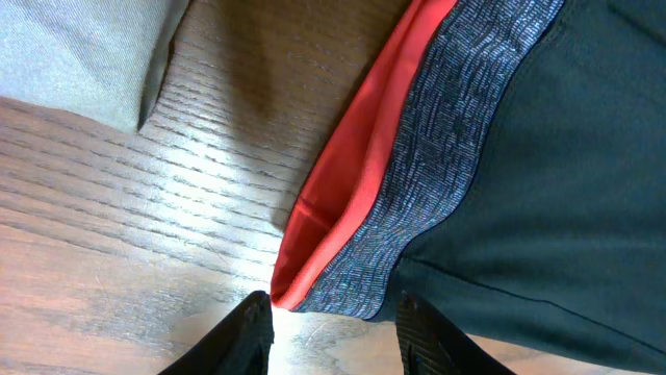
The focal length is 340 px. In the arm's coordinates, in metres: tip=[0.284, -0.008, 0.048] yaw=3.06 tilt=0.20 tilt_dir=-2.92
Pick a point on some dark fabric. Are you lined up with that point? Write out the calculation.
Dark fabric: pixel (489, 32)
Going straight down, the gripper lands at: (317, 249)
Gap right in the image ~ 0.065 m
Gap up in the image ~ 0.074 m
Image right, in the arm's axes = (cos(yaw), sin(yaw)) = (cos(3.06), sin(3.06)) = (-0.997, 0.082)
Image up, in the arm's axes = (-sin(yaw), cos(yaw)) = (-0.082, -0.997)
Move = gap right * image right + gap up * image up = 0.065 * (-0.997, 0.082) + 0.074 * (-0.082, -0.997) = (-0.071, -0.068) m
New position = tip + move = (0.284, -0.008) + (-0.071, -0.068) = (0.213, -0.076) m
Distance to move = sqrt((-0.071)**2 + (-0.068)**2) = 0.098 m
Lined up (within 0.02 m)? 0.098 >= 0.02, so no
